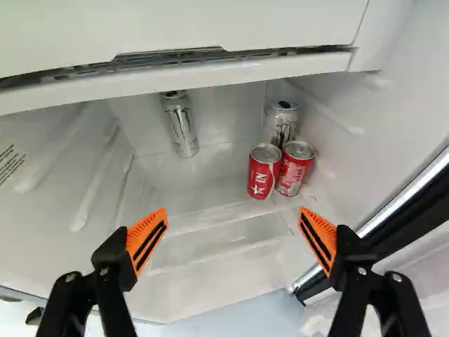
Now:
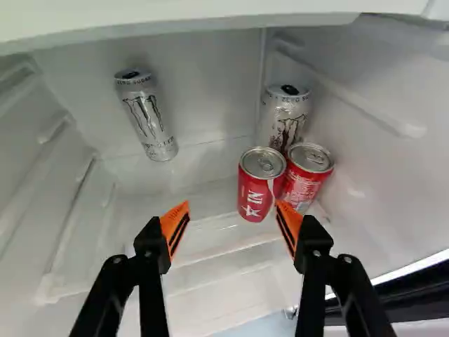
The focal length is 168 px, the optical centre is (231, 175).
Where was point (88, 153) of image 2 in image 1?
[130, 150]
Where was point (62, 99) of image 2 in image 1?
[117, 109]
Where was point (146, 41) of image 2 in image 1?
hidden
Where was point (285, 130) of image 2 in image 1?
[282, 132]
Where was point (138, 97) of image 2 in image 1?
[176, 109]
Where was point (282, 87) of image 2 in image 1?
[279, 103]
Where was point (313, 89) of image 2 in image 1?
[300, 104]
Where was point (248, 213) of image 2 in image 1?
[256, 192]
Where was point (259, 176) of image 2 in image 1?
[264, 161]
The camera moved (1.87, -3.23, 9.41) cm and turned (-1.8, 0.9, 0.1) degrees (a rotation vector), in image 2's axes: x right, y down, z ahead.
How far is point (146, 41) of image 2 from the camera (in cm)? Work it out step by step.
Same point in image 1: hidden, so can't triangulate
Depth: about 25.3 cm
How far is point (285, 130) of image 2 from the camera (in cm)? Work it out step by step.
Same point in image 1: (282, 132)
Lens distortion: small
Corrected for the turn = (282, 132) rotated by (1.8, -0.9, -0.1) degrees = (279, 126)
Disparity in x = 279 - 285 = -6 px, too small to triangulate
Depth: about 21.7 cm
